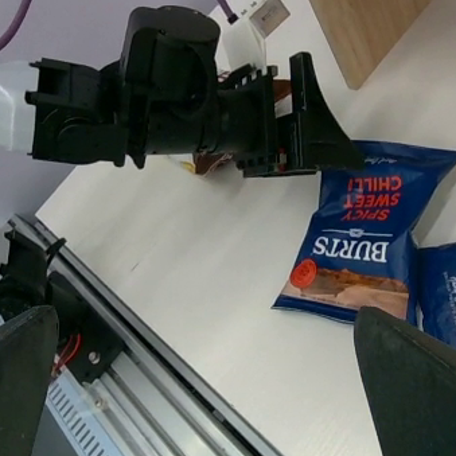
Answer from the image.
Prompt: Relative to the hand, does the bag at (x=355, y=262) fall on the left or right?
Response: To bring the tool in line with the bag at (x=355, y=262), nudge it right.

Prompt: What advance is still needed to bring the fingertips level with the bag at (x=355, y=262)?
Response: Looking down the gripper's axis, the fingertips are behind the bag at (x=355, y=262) by 0.215 metres.

